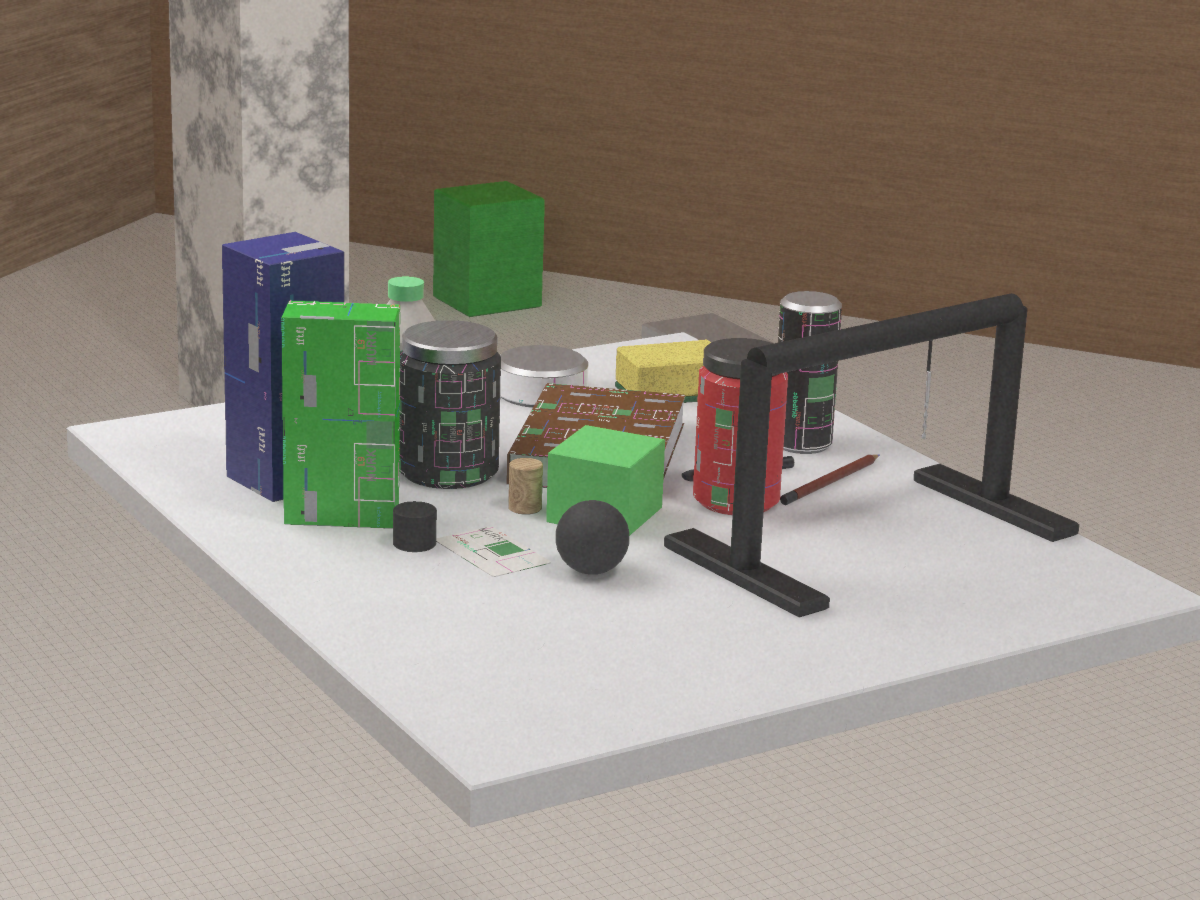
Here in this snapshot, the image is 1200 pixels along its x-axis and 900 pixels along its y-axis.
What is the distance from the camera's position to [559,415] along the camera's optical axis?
7.028ft

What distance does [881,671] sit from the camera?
174.6 cm

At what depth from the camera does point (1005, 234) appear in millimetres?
5133

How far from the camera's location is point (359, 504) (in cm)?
195.5

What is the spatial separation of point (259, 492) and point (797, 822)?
139.0cm

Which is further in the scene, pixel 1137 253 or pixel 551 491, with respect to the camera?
pixel 1137 253

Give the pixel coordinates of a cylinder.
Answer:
[525,486]

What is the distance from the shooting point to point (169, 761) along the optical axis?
3.319 metres

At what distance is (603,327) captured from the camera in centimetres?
518.9

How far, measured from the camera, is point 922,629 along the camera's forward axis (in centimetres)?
181.5

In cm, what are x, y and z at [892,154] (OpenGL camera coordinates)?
(61.1, 61.7, -517.2)

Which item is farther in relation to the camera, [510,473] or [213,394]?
[213,394]

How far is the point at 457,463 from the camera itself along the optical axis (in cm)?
203.4

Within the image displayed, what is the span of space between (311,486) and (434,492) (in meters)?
0.127

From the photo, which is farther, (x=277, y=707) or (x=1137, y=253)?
(x=1137, y=253)

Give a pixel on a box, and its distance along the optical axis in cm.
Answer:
(607,473), 194.9 cm

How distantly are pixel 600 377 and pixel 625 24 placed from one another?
309.8 centimetres

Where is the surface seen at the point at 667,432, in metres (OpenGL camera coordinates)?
(0.058, 0.015, -2.111)

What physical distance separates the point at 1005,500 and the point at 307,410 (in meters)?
0.574
